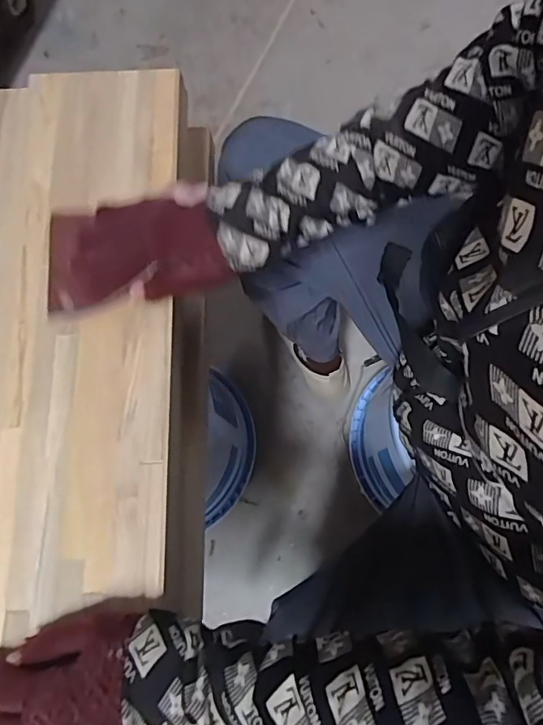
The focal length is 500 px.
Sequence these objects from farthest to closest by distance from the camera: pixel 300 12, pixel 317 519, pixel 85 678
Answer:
pixel 300 12 → pixel 317 519 → pixel 85 678

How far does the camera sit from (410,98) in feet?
1.15

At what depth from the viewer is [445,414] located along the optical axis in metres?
0.37

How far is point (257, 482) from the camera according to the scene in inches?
34.65

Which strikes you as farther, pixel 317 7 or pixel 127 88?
pixel 317 7

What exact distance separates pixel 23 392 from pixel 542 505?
38.4cm

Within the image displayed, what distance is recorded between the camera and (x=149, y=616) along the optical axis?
1.153ft

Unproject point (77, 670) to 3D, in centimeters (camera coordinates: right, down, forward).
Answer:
(-12.0, 19.3, 32.5)

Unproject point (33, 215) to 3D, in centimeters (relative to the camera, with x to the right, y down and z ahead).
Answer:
(-21.4, -13.2, 47.4)

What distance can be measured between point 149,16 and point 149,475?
3.839 ft

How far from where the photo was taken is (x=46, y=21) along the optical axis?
119.4 cm

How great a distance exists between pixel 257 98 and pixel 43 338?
880 mm

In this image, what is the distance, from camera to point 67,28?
116.5 cm

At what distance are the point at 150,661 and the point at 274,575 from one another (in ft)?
1.80

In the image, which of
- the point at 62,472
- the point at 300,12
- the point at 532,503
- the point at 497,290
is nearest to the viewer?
the point at 497,290

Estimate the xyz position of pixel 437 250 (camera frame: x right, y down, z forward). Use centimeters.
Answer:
(14.4, -9.5, 42.5)

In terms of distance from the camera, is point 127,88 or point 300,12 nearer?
point 127,88

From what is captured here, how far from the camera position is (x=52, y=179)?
48.0cm

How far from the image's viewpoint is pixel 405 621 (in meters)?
0.40

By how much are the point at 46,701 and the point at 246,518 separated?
57.9 centimetres

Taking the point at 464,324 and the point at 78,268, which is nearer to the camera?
the point at 464,324

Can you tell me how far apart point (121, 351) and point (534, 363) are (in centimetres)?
33.2

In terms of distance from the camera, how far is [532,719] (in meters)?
0.20
